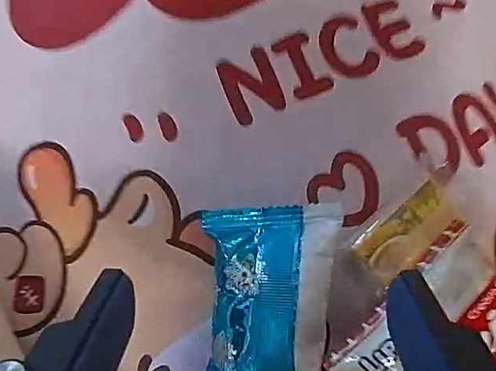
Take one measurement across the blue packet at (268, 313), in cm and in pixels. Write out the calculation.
Physical span ≈ 3.8 cm
Endpoints: (212, 313), (326, 313)
Span in the image = 326 − 212 = 114 px
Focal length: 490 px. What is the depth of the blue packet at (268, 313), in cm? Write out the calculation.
Distance = focal length × physical span ÷ span in the image = 490 × 3.8 ÷ 114 = 16.3 cm
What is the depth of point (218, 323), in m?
0.157
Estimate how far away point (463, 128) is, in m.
0.190
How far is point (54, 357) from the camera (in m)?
0.079
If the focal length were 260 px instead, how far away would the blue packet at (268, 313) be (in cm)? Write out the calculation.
Distance = focal length × physical span ÷ span in the image = 260 × 3.8 ÷ 114 = 8.7 cm
